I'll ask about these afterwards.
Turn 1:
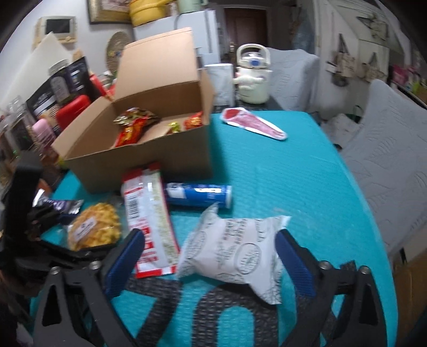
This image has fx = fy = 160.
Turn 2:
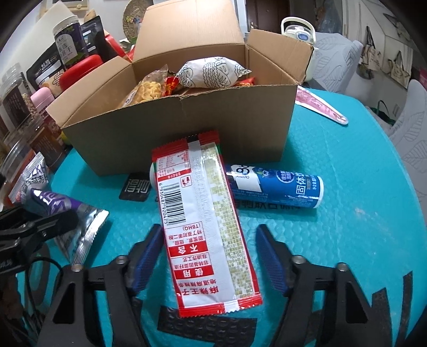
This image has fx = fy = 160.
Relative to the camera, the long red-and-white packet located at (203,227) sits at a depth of 10.7 cm.
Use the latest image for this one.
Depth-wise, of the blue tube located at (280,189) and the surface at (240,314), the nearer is the surface at (240,314).
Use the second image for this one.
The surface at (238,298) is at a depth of 9.2 cm.
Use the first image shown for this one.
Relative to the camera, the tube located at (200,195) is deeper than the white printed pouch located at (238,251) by 6.6 cm.
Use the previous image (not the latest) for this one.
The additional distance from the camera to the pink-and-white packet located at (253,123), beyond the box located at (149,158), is 12.1 cm.
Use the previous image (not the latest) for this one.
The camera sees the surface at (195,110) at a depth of 39.0 cm.
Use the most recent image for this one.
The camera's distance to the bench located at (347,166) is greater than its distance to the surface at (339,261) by 5.4 cm.
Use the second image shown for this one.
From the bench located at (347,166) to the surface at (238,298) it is 18.6 cm.
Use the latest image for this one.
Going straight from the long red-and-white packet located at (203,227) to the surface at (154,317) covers 8.3 cm.
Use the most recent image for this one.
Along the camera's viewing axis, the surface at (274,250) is 8.3 cm out.
